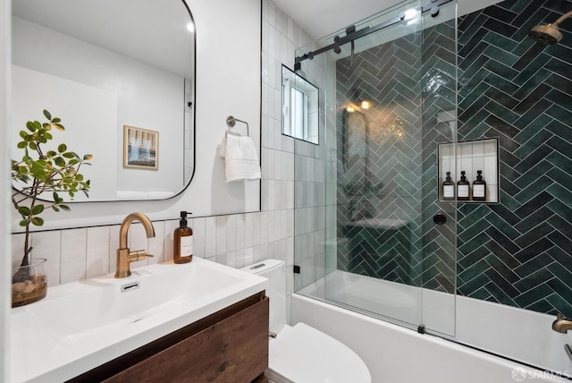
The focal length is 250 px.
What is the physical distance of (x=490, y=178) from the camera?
6.09 ft

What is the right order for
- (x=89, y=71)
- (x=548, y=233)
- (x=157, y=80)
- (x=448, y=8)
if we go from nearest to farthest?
1. (x=89, y=71)
2. (x=157, y=80)
3. (x=448, y=8)
4. (x=548, y=233)

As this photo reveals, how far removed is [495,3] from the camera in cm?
178

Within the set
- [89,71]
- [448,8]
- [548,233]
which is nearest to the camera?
[89,71]

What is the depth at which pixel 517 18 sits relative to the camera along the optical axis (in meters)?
1.73

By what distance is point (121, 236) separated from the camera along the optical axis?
875mm

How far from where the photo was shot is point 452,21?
138cm

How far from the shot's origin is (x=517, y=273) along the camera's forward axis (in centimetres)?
174

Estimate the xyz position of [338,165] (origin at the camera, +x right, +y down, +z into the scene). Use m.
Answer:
(0.40, -0.20, 1.89)

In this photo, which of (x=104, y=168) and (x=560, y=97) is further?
(x=560, y=97)

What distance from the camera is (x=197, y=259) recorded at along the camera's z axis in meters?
1.12

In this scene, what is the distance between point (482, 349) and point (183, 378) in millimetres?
1403

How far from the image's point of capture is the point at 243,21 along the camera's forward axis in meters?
1.48

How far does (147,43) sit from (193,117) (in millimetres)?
344

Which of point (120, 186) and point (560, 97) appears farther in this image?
point (560, 97)

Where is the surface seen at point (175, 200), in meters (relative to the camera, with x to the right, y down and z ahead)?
(-0.51, 0.04, 1.13)

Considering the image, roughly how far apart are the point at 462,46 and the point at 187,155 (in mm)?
2216

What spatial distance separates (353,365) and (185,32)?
5.80 ft

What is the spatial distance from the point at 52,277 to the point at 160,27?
107 centimetres

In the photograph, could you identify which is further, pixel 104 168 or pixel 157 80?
pixel 157 80

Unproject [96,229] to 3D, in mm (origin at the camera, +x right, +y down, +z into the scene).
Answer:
(-677, 136, 885)

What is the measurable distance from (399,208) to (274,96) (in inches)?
44.4

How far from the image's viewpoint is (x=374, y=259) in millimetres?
1816
